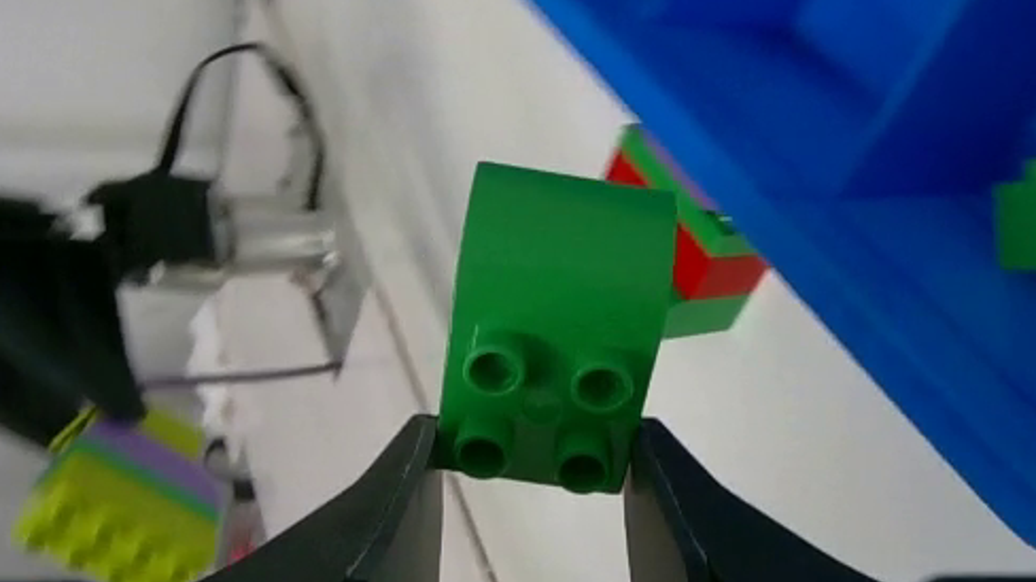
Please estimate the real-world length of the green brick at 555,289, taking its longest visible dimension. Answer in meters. Roughly 0.048 m.
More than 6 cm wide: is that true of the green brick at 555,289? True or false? False.
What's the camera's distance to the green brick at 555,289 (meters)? Roughly 0.115 m.
